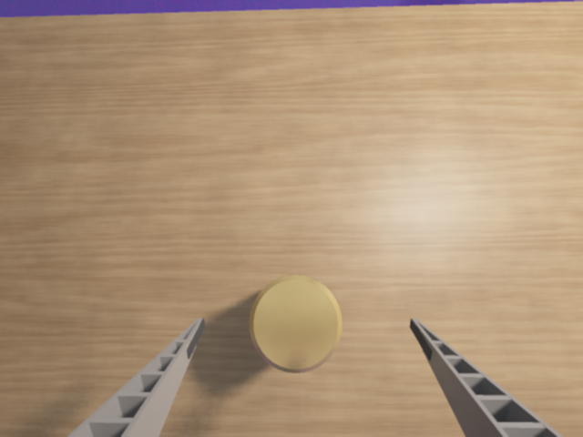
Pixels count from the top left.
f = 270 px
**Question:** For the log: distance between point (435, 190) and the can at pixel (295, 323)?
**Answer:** 25.6 centimeters.

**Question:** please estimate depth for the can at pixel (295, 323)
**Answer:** 21.0 centimeters.

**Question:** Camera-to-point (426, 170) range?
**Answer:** 35.1 centimeters.

